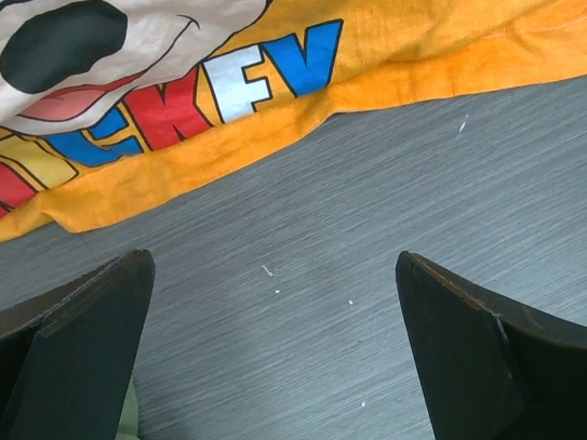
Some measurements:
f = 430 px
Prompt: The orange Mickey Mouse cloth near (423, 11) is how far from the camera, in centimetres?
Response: Looks like 27.5 cm.

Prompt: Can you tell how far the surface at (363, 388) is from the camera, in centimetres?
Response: Around 31.3 cm.

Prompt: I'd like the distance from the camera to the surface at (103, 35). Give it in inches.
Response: Around 8.7 in.

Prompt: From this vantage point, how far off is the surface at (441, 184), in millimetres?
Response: It's roughly 326 mm from the lens.

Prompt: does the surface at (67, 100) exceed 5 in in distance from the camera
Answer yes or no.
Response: Yes.

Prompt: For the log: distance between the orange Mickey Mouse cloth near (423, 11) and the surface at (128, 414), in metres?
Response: They're about 0.345 m apart.

